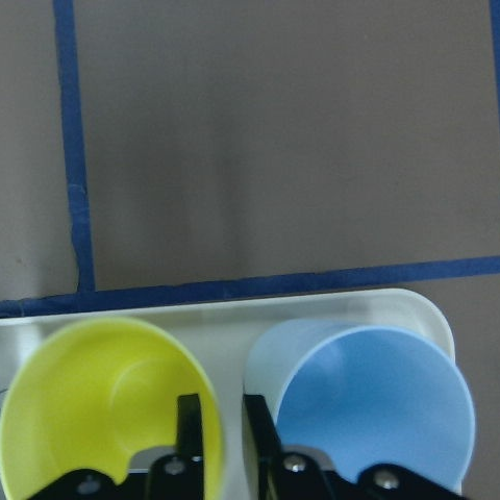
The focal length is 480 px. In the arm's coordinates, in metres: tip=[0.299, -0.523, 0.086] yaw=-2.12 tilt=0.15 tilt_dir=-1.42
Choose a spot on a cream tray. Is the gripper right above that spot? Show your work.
Cream tray: pixel (161, 319)
Where the gripper would land: (217, 417)
Error right in the picture ≈ -0.013 m
Error up in the picture ≈ 0.024 m
Picture right, in the arm's axes = (cos(yaw), sin(yaw)) = (cos(-2.12), sin(-2.12)) = (-0.522, -0.853)
Picture up, in the arm's axes = (-sin(yaw), cos(yaw)) = (0.853, -0.522)
Move = error right × picture right + error up × picture up = -0.013 × (-0.522, -0.853) + 0.024 × (0.853, -0.522) = (0.027, -0.001) m
Target = tip + move = (0.299, -0.523) + (0.027, -0.001) = (0.326, -0.524) m
Length of the move = √(0.027² + (-0.001)²) = 0.027 m
Lined up (within 0.02 m)? 0.027 ≥ 0.02, so no
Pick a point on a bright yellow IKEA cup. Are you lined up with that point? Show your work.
Bright yellow IKEA cup: pixel (98, 418)
Where the gripper would land: (217, 417)
Error right in the picture ≈ -0.043 m
Error up in the picture ≈ -0.014 m
Picture right, in the arm's axes = (cos(yaw), sin(yaw)) = (cos(-2.12), sin(-2.12)) = (-0.522, -0.853)
Picture up, in the arm's axes = (-sin(yaw), cos(yaw)) = (0.853, -0.522)
Move = error right × picture right + error up × picture up = -0.043 × (-0.522, -0.853) + (-0.014) × (0.853, -0.522) = (0.011, 0.044) m
Target = tip + move = (0.299, -0.523) + (0.011, 0.044) = (0.310, -0.479) m
Length of the move = √(0.011² + 0.044²) = 0.045 m
Lined up (within 0.02 m)? 0.045 ≥ 0.02, so no
